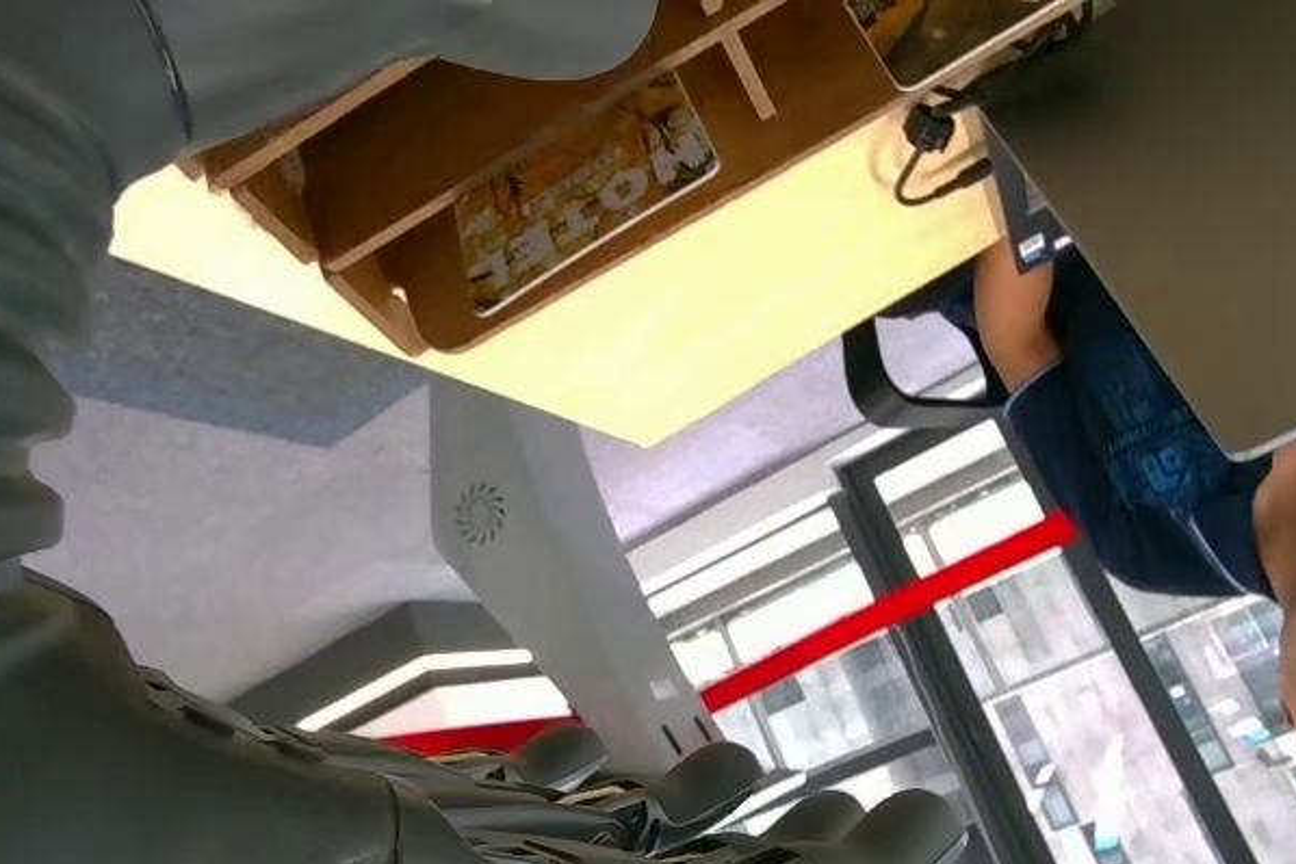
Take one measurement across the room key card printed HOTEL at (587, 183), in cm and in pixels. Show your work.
Physical size ≈ 5.5 cm
Endpoints: (464, 261), (699, 114)
Apparent size = √((699 - 464)² + (261 - 114)²) = 277 px
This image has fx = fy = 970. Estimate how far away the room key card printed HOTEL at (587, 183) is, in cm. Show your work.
Distance from the camera = focal length · physical size / apparent size = 970 · 5.5 / 277 = 19.3 cm
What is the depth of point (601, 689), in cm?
141.1
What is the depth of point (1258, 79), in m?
0.39
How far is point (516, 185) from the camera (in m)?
0.20
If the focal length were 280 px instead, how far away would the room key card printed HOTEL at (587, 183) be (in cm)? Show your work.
Distance from the camera = focal length · physical size / apparent size = 280 · 5.5 / 277 = 5.6 cm
